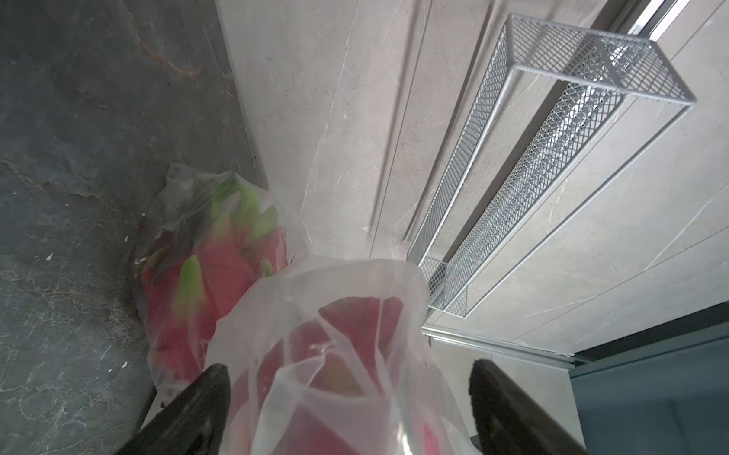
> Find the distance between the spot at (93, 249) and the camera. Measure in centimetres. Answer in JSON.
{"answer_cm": 20.5}
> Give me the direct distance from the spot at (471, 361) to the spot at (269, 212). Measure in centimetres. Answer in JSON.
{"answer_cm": 86.9}
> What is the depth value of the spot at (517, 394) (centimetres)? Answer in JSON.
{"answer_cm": 8.0}
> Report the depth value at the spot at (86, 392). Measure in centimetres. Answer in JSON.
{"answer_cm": 22.5}
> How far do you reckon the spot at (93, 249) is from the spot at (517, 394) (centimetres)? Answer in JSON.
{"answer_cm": 27.3}
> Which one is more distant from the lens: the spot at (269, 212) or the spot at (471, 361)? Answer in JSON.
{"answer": "spot at (471, 361)"}
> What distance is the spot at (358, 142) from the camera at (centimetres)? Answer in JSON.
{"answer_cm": 45.1}
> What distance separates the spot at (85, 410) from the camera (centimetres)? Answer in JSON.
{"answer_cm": 22.7}
